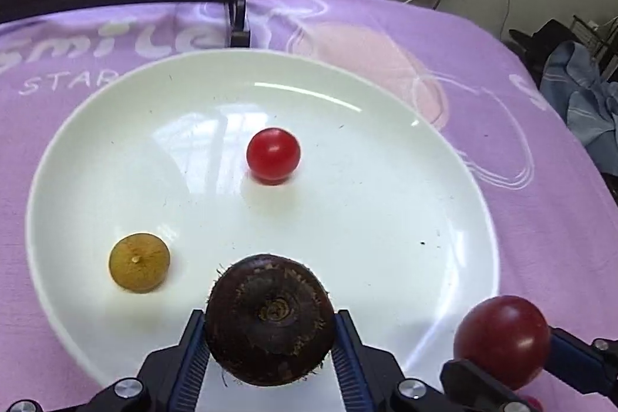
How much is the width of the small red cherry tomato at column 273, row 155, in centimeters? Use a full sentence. The real-world width of the small red cherry tomato at column 273, row 155 is close to 3.0 centimeters.
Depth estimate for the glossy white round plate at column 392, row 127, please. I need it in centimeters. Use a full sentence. From the lens, the glossy white round plate at column 392, row 127 is about 24.3 centimeters away.
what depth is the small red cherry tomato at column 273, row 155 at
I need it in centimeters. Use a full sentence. Along the camera's viewing axis, the small red cherry tomato at column 273, row 155 is 19.4 centimeters out.
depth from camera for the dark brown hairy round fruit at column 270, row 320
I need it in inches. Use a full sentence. Relative to the camera, the dark brown hairy round fruit at column 270, row 320 sits at a depth of 4.3 inches.
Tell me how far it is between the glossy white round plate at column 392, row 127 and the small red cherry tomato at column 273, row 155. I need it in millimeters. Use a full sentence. The real-world distance between the glossy white round plate at column 392, row 127 and the small red cherry tomato at column 273, row 155 is approximately 105 millimeters.
